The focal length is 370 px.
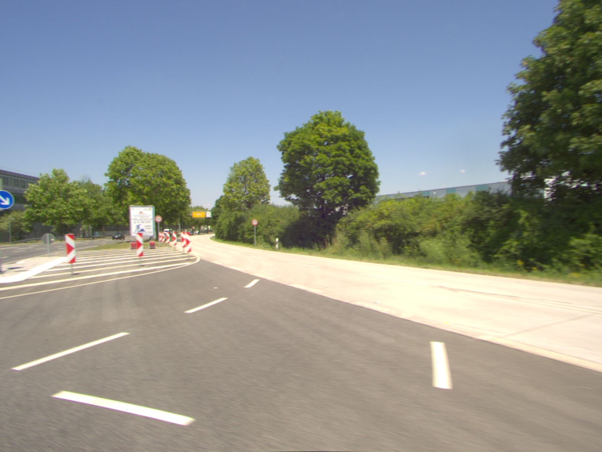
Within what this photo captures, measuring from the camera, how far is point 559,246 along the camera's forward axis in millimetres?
13607

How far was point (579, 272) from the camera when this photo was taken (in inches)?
509

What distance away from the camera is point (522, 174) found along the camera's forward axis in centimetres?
1697

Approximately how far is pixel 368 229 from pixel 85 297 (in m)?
19.0

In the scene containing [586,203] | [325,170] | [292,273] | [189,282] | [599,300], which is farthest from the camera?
[325,170]

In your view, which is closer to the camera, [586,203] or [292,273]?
[292,273]

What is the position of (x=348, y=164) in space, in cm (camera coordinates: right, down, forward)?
(375, -462, 2909)

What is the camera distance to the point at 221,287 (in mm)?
10127

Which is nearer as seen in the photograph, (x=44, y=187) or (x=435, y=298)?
(x=435, y=298)

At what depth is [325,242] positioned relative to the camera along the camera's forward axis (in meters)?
29.4

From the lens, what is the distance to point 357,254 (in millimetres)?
22835

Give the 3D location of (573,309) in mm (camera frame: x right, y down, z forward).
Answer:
(5404, 1588, 7106)

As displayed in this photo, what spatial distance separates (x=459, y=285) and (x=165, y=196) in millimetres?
49940

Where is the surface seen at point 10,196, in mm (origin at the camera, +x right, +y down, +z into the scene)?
(-9853, -941, 12897)

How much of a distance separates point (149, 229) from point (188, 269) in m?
21.6

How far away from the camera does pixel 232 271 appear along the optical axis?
13992 mm

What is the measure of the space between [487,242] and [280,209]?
101ft

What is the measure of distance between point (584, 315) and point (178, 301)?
8043 millimetres

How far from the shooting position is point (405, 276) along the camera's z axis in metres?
12.9

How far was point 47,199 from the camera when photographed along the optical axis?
7436cm

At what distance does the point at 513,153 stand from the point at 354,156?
14.1 m

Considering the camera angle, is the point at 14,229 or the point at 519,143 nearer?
the point at 519,143

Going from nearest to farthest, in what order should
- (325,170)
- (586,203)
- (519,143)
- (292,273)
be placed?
(292,273) < (586,203) < (519,143) < (325,170)
